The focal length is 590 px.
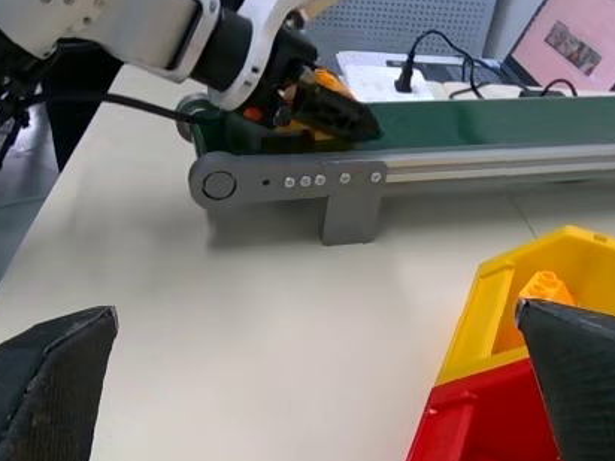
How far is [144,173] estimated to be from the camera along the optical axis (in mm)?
504

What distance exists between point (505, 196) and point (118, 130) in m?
0.365

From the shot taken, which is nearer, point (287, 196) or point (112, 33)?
point (112, 33)

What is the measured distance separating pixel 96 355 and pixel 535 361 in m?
0.072

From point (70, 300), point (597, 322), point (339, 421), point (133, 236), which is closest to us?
point (597, 322)

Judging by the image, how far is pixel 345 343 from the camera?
0.362 meters

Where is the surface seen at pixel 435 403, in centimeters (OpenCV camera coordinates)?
(6.0, 8.3, 28.0)

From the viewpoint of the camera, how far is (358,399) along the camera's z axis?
325 millimetres

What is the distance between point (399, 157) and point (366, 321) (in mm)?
121

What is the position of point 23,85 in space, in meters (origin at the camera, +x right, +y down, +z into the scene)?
(-0.165, -0.084, 0.333)

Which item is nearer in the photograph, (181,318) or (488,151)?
(181,318)

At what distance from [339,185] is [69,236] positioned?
200mm

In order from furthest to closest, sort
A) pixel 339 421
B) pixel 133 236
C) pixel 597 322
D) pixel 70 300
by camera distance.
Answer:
pixel 133 236, pixel 70 300, pixel 339 421, pixel 597 322

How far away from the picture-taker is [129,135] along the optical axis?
0.561 meters

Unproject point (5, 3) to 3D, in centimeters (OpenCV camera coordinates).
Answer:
(-15.5, -11.7, 29.6)

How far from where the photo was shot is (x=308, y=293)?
39.9 cm

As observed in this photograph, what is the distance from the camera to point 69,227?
42.9 centimetres

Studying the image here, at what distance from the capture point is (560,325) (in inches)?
3.64

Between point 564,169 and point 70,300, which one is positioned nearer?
point 70,300

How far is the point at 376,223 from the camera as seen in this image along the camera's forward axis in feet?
1.560

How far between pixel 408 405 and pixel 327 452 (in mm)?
57

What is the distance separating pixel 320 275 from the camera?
0.415 meters

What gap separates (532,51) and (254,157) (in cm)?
106.5
